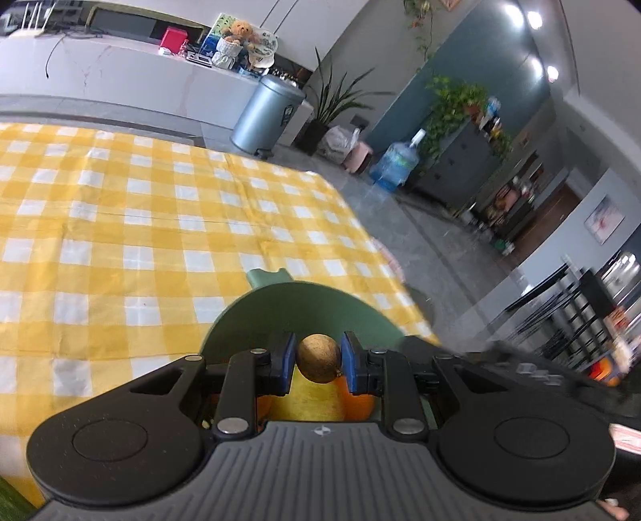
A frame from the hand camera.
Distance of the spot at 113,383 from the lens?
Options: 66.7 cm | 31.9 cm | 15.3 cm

15.3 cm

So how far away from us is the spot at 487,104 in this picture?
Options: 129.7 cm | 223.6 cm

223.6 cm

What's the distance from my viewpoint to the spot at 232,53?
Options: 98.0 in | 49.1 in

49.1 in

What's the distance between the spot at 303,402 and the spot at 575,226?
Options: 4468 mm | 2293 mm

4468 mm

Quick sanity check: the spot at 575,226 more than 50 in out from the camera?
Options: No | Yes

Yes

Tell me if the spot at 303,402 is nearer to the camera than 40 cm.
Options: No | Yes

Yes

